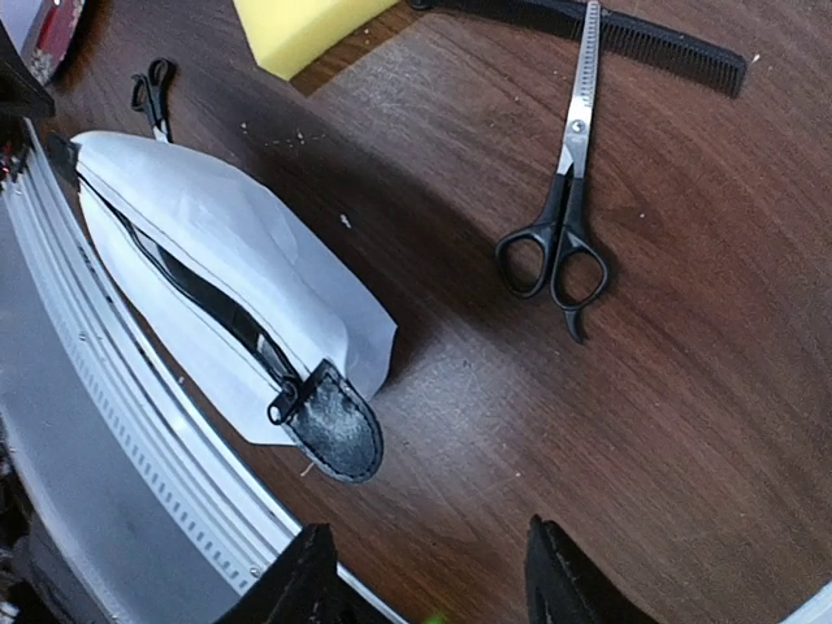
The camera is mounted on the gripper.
Relative to my fingers, the black comb at column 649, row 40 is on my right.
In the wrist camera view, aligning the jaws with the toothed thinning scissors at column 566, row 195 takes a move of 6.3 centimeters to the right and 5.9 centimeters up.
Looking down the gripper's axis, the fingertips are behind the black comb at column 649, row 40 by 14.1 centimeters.
Depth-wise, along the approach, the toothed thinning scissors at column 566, row 195 lies in front of the fingers by 13.0 centimeters.
